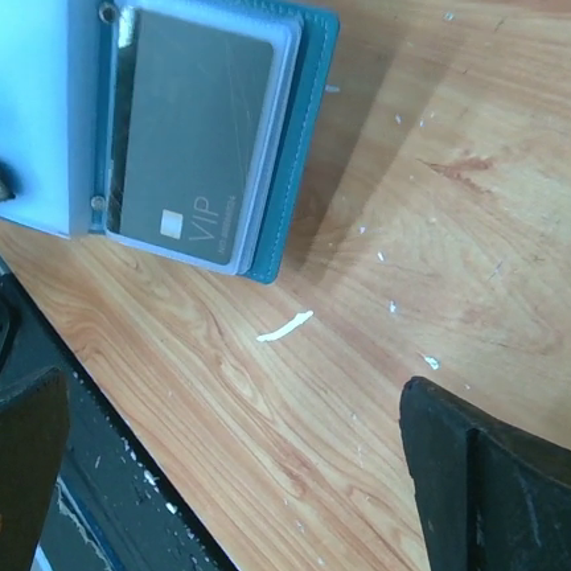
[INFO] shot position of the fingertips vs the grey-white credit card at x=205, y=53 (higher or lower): Lower
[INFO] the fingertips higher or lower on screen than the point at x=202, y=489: Higher
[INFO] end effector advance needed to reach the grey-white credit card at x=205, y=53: 108mm
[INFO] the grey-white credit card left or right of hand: Left
